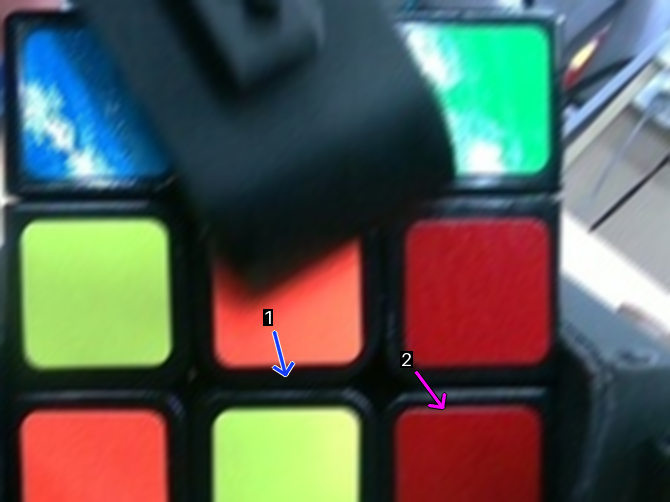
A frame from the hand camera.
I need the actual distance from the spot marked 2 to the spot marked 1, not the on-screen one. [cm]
1.7 centimetres.

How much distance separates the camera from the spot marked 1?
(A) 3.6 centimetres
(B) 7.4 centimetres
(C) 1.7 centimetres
(B) 7.4 centimetres

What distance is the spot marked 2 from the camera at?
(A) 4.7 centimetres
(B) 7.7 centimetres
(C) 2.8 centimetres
(B) 7.7 centimetres

